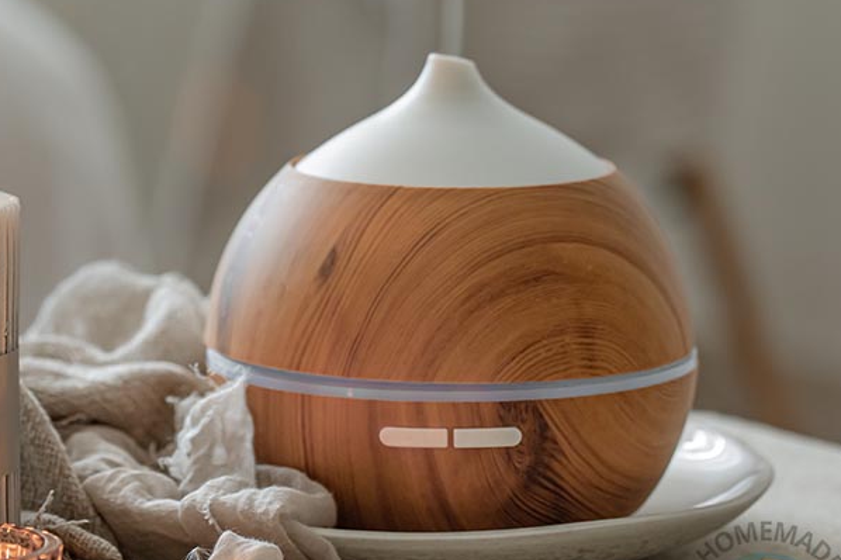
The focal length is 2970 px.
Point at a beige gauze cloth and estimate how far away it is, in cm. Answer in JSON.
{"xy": [82, 480], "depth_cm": 98.2}
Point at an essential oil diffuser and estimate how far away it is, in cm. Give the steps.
Pixel: (456, 320)
Opposite edges: (246, 211), (679, 434)
Size in pixels = sqrt((679 - 246)^2 + (434 - 211)^2) = 487 px
True size ≈ 15.7 cm
Distance = focal length * true size / size in pixels = 2970 * 15.7 / 487 = 95.7 cm
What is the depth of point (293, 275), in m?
0.972
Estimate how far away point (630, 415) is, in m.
0.961
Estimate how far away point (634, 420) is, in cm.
96.3
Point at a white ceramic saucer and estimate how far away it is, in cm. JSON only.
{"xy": [578, 545], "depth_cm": 94.8}
